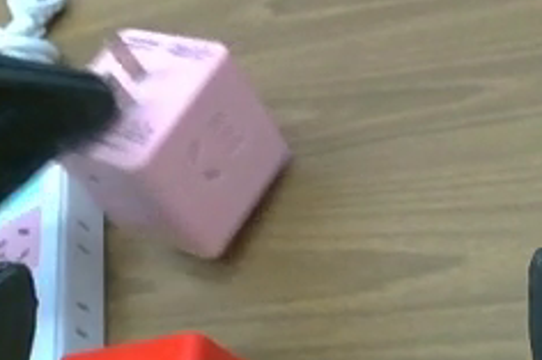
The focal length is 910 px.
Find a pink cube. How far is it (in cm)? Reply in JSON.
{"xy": [191, 154], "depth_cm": 32.1}
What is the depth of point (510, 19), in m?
0.357
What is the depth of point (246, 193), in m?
0.349
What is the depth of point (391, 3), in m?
0.398
